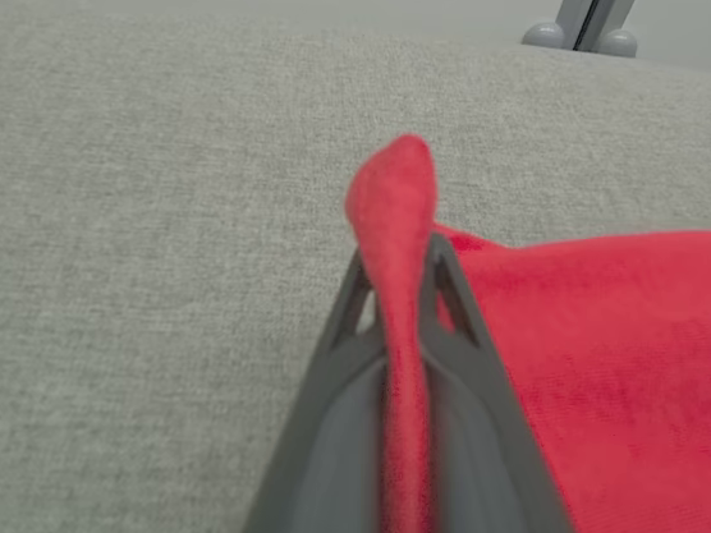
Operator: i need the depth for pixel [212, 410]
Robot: 13.6 cm.
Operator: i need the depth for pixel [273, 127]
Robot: 20.6 cm.
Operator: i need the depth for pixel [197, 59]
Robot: 23.2 cm.
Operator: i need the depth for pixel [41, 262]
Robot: 15.8 cm.
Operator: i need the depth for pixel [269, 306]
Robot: 15.5 cm.
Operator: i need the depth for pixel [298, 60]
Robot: 23.8 cm.
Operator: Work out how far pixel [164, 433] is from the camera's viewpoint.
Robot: 13.2 cm.
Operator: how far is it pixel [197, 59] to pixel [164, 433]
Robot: 14.9 cm.
